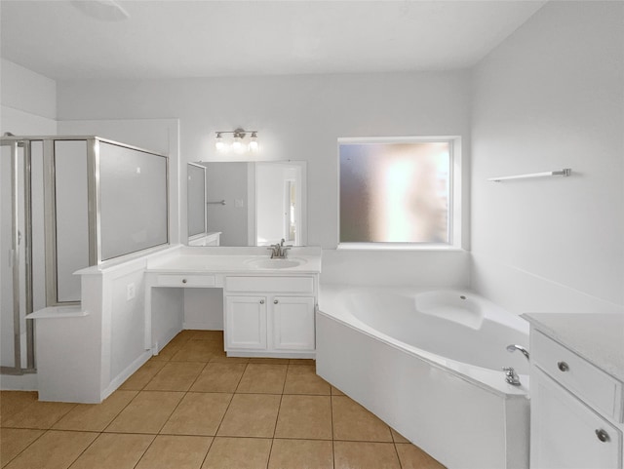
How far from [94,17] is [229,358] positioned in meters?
2.53

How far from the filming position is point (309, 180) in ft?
10.3

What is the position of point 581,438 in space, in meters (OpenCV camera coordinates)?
(0.80, 0.60, 1.01)

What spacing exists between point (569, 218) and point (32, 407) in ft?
10.9

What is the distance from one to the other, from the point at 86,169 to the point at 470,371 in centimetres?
250

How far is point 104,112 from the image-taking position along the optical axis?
10.5ft

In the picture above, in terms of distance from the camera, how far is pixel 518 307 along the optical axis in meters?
2.35

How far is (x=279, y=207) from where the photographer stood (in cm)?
316

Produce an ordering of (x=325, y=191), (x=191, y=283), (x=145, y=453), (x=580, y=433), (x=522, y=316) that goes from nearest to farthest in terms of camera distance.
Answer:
1. (x=580, y=433)
2. (x=522, y=316)
3. (x=145, y=453)
4. (x=191, y=283)
5. (x=325, y=191)

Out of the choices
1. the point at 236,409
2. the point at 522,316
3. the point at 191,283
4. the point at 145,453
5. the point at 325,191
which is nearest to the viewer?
the point at 522,316

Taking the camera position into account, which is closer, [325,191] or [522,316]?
[522,316]

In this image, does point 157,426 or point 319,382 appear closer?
point 157,426

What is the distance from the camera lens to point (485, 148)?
277 cm

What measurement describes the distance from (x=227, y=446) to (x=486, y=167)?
2.65 meters

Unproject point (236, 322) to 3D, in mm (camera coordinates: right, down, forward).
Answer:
(-583, 677, 2646)

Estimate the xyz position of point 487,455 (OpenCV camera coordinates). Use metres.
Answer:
(0.72, 0.91, 1.41)

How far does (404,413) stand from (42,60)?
12.1 feet

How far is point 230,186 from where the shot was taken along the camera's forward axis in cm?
320

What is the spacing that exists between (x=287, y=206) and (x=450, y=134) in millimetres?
1601

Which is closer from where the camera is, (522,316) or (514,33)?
(522,316)

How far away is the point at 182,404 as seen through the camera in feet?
7.00

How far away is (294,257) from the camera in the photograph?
3084mm

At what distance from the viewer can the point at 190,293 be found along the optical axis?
3330mm
